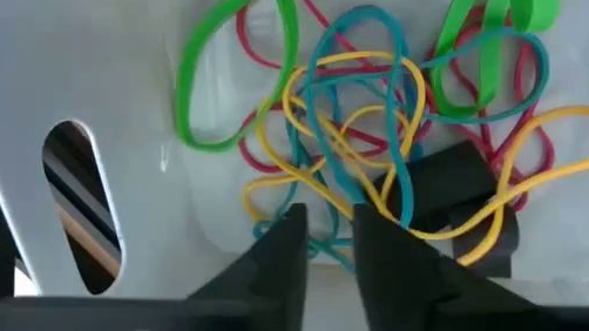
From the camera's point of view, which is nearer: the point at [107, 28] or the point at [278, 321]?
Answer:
point at [278, 321]
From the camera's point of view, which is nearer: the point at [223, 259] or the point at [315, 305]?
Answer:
point at [315, 305]
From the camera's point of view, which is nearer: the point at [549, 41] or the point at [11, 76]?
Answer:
point at [11, 76]
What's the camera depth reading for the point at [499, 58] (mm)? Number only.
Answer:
128
